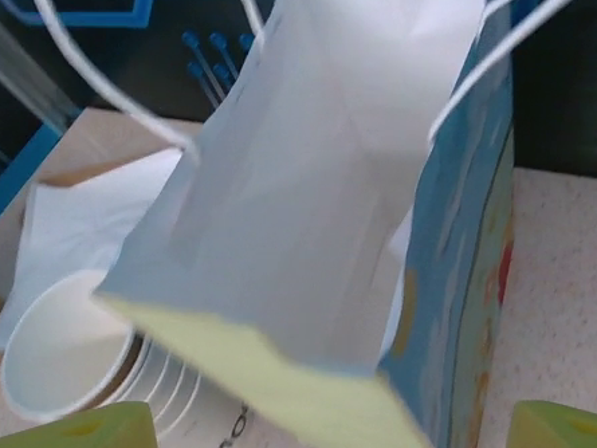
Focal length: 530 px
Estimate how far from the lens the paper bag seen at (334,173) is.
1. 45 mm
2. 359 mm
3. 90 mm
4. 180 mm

2

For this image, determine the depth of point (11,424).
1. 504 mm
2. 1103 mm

1

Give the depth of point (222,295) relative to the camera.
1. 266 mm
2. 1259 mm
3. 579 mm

1

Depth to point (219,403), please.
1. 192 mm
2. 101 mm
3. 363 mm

3

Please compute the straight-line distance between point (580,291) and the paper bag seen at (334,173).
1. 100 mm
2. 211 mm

2

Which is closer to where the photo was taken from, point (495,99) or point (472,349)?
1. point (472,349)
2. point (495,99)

2

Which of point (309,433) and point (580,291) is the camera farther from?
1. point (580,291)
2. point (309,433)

1

